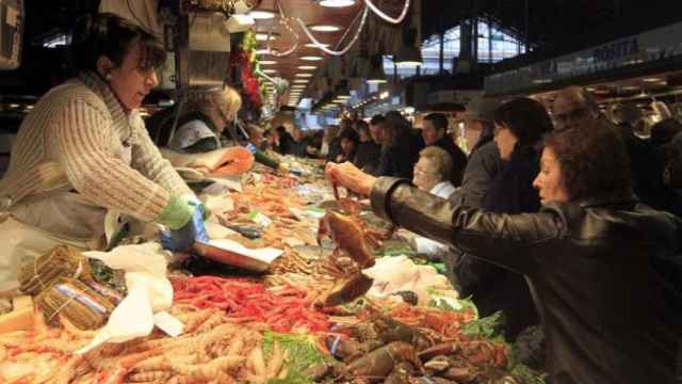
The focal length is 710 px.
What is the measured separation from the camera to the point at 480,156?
4.70 meters

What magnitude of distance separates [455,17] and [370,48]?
19330mm

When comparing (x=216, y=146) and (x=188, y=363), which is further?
(x=216, y=146)

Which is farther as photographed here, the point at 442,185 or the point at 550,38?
the point at 550,38

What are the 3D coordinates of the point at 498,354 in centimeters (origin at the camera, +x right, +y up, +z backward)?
(55, -57, -250)

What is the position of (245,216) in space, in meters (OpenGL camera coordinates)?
(-0.68, -0.17, -5.07)

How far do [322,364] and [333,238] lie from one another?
677 mm

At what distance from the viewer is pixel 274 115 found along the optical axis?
1912cm

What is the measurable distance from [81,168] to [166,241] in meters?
0.70

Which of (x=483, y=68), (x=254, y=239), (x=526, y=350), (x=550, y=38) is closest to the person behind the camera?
(x=526, y=350)

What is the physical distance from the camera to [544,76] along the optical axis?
13500 millimetres

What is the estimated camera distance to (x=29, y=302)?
244 cm

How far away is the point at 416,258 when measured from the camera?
14.2ft

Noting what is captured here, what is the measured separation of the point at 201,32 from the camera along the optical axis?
5906 mm

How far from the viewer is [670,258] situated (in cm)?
235

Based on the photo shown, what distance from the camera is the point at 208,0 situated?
520 centimetres

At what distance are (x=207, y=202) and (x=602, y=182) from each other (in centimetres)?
280

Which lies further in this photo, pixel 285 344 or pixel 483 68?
pixel 483 68

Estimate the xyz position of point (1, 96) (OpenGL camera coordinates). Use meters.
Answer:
(-3.10, 0.87, -6.51)

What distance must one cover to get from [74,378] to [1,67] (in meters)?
1.14

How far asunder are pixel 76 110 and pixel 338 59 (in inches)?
546

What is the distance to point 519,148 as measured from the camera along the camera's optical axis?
13.4 feet

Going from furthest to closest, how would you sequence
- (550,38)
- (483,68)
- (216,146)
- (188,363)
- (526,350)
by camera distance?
1. (483,68)
2. (550,38)
3. (216,146)
4. (526,350)
5. (188,363)
